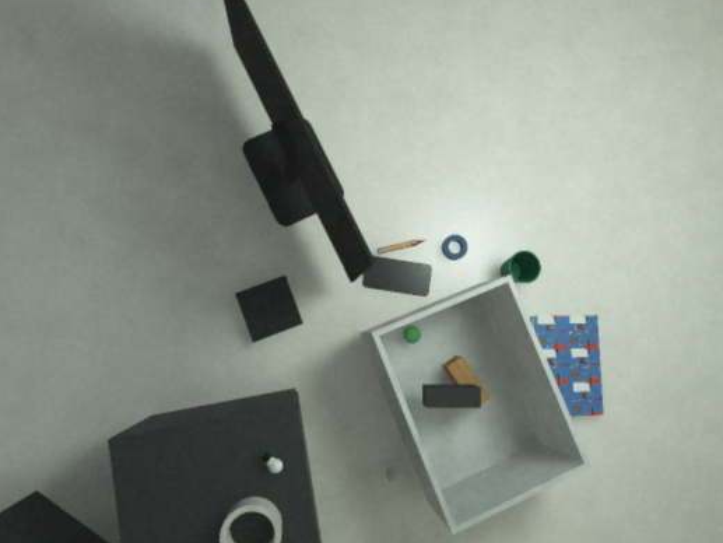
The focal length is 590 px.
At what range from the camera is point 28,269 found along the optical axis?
4.227ft

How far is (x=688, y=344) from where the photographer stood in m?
1.43

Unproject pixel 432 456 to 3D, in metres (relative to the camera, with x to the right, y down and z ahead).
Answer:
(0.161, 0.413, 1.334)

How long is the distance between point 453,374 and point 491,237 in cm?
34.0

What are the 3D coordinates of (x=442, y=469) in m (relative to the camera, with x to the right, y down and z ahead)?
(0.182, 0.440, 1.333)

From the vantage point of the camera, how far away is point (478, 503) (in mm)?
1171

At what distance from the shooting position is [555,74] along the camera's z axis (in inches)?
57.65

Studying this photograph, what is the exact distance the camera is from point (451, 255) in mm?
1369

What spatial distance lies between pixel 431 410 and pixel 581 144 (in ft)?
2.44

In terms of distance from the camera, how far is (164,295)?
1.31 m

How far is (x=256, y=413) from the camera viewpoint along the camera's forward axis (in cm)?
102.3

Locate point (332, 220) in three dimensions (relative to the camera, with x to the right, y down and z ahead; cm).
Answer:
(-5.4, -9.5, 110.9)

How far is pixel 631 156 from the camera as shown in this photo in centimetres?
146.3

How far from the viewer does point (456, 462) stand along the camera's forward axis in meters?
1.34
